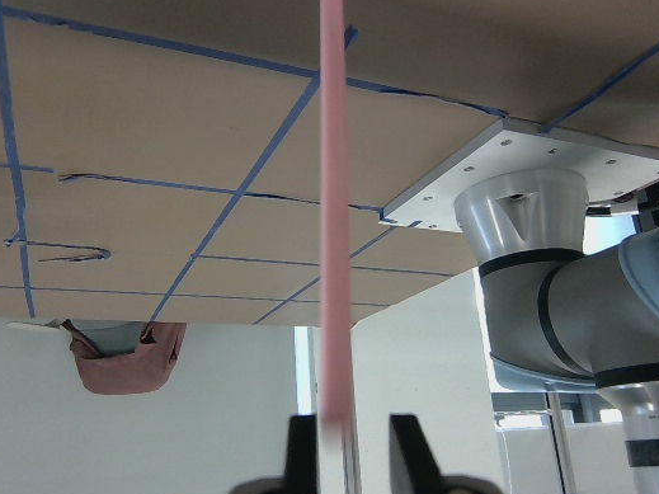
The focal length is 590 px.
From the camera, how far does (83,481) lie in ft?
6.634

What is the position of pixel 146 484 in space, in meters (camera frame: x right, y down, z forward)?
(-0.651, 0.846, 2.094)

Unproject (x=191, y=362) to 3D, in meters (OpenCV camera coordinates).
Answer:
(-0.532, 0.444, 2.258)

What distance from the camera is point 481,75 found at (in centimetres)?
49.5

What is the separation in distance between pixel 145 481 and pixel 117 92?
1.940m

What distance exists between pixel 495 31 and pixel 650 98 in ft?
0.658

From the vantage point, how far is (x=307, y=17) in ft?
1.353

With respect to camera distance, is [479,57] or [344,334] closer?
[344,334]

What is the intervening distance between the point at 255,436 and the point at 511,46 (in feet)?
6.770

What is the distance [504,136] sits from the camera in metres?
0.577

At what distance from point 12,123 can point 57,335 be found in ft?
5.916

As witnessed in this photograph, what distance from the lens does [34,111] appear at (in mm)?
497

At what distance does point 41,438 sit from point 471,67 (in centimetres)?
205.5

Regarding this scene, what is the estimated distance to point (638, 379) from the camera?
19.56 inches

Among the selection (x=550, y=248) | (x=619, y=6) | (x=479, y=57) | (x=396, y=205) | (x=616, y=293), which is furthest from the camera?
(x=396, y=205)

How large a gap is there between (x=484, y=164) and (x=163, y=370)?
65.88 inches

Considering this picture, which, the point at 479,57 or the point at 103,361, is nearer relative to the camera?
the point at 479,57

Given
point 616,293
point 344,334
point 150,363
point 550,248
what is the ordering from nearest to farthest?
point 344,334, point 616,293, point 550,248, point 150,363

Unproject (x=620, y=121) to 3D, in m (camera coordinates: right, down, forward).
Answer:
(0.284, -0.123, 0.584)

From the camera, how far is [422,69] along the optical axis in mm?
481

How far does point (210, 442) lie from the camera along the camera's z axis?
7.241 ft

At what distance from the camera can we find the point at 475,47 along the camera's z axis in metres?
0.459

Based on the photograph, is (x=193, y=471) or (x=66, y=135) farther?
(x=193, y=471)
